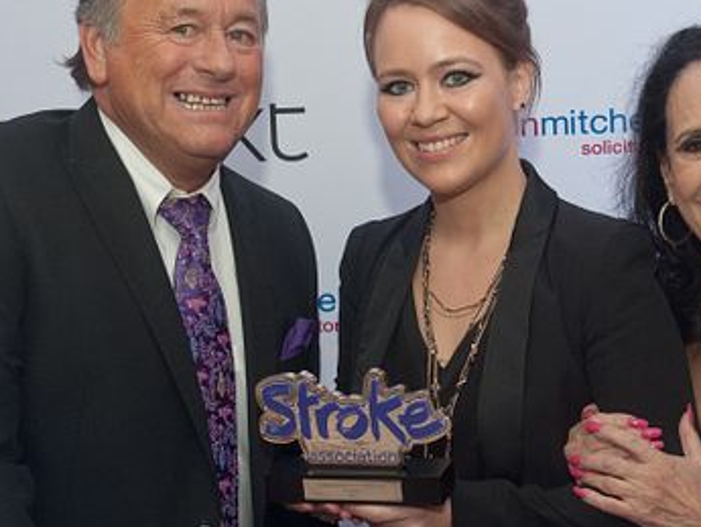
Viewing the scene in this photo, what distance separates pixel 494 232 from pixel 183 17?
0.68 m

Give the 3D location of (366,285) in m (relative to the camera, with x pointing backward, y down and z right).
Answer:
(-2.38, 0.04, 0.03)

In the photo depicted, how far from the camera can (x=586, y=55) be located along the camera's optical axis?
3.41 m

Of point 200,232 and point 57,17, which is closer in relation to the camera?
point 200,232

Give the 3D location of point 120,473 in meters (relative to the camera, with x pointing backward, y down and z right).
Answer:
(-2.05, 0.34, -0.38)

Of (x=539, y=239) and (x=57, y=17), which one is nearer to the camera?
(x=539, y=239)

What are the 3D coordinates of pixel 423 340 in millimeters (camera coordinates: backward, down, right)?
(-2209, 140, 133)

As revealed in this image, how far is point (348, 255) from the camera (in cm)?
247

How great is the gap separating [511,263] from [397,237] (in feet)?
1.02

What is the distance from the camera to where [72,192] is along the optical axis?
2080 mm

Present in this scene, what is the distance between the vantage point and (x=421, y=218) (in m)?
2.38

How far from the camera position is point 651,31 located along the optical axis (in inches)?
133

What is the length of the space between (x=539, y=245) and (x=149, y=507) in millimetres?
802

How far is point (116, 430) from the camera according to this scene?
204 cm

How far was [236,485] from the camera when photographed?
2245mm

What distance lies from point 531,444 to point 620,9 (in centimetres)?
172

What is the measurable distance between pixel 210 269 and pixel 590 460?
75 centimetres

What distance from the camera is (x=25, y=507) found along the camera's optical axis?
6.33ft

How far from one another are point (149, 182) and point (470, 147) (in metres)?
0.58

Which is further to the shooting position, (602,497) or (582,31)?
(582,31)

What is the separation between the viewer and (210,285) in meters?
2.20
